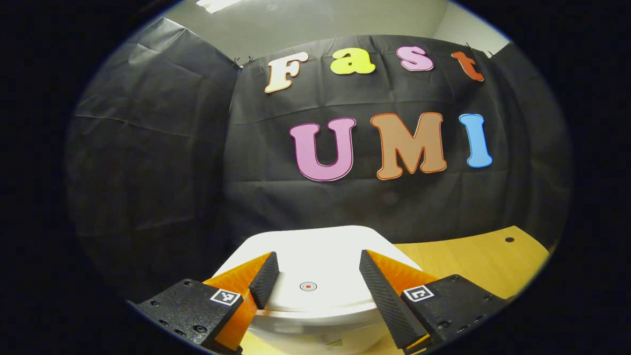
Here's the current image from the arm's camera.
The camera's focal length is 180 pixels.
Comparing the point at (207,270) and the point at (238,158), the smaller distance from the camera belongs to the point at (207,270).
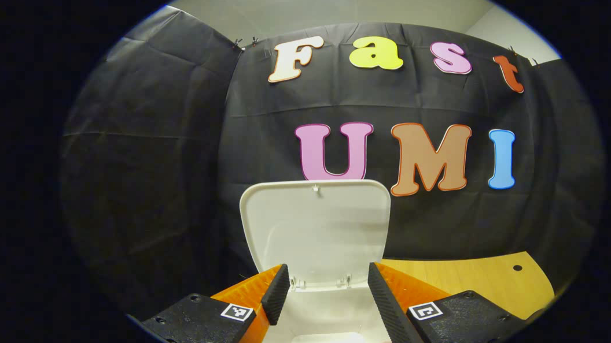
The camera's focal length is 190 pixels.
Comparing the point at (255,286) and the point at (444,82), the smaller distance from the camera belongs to the point at (255,286).
